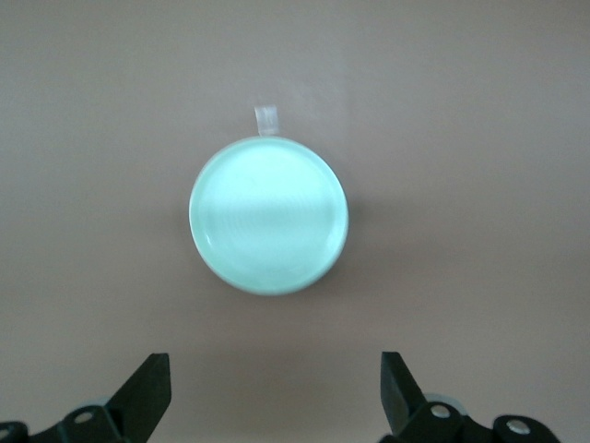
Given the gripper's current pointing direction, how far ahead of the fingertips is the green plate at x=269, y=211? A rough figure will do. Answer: 0.27 m along the approach axis.
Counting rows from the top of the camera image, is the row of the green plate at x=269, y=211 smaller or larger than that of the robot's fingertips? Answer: The row number is smaller for the green plate at x=269, y=211.
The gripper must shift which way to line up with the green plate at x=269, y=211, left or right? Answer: Pretty sure it's left.
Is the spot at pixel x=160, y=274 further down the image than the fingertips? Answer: No.
